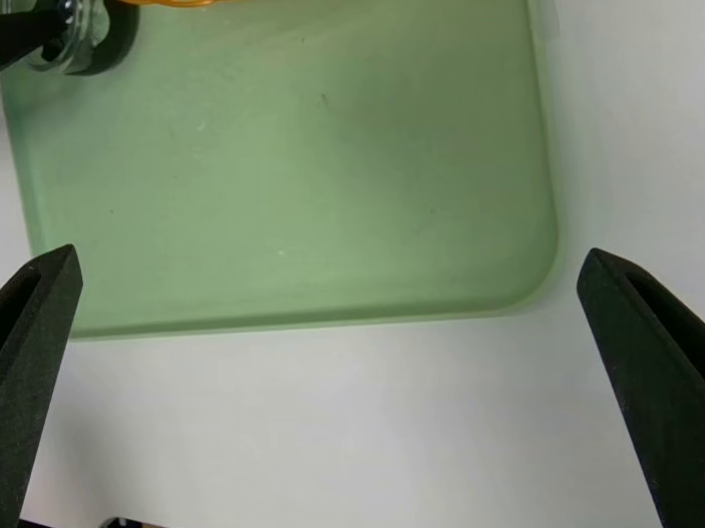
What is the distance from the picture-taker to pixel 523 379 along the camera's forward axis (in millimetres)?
298

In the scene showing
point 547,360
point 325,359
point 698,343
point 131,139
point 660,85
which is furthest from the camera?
point 131,139

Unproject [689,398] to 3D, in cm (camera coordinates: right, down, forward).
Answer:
(4.3, 1.7, 8.8)

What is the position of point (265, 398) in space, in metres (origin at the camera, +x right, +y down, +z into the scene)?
(-0.052, 0.080, 0.379)

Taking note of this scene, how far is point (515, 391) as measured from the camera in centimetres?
30.0

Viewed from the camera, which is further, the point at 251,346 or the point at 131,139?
the point at 131,139

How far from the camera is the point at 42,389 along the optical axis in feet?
0.305

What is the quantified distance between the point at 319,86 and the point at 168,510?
30.5cm

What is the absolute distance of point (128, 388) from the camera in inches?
17.48

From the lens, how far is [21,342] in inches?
3.36

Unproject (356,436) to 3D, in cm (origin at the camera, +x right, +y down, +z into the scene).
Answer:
(0.1, 9.3, 34.8)

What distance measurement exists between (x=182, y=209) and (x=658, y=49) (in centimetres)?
25.9

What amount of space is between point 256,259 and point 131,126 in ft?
0.420

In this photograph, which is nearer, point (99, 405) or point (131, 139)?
point (131, 139)

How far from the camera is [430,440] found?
0.325m

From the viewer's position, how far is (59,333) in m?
0.102

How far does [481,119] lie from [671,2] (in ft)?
0.254

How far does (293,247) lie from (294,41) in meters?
0.106

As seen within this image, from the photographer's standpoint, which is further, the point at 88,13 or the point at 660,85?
the point at 88,13

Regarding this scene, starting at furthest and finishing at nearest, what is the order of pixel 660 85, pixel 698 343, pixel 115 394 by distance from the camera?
pixel 115 394
pixel 660 85
pixel 698 343

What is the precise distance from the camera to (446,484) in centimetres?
32.4

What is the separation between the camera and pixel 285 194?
351mm

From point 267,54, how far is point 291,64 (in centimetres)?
1.7
